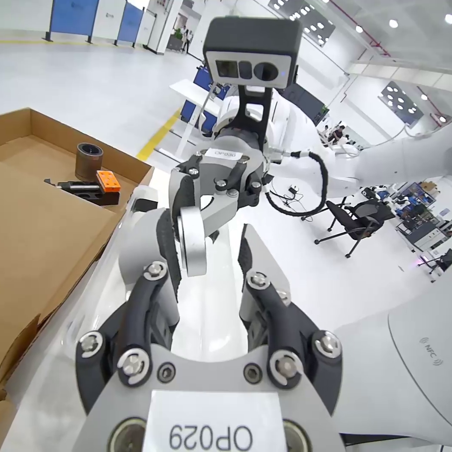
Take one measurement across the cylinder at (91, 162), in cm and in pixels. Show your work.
Real span ≈ 5.1 cm
Opposite edges: (76, 161), (101, 164)
Span in the image = √((101 - 76)² + (164 - 161)²) = 25 px
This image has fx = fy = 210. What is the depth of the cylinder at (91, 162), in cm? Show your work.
Depth = focal length · real span / span in the image = 210 · 5.1 / 25 = 42.8 cm
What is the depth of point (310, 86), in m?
5.887
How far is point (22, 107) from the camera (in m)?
1.637
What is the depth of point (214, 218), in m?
0.163
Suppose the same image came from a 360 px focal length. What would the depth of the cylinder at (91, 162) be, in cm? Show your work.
Depth = focal length · real span / span in the image = 360 · 5.1 / 25 = 73.4 cm
